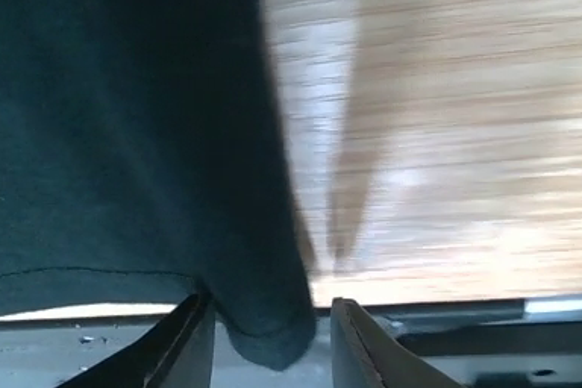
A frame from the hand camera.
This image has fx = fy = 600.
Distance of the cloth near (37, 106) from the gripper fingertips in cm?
approx. 7.3cm
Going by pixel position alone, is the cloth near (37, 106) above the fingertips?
yes
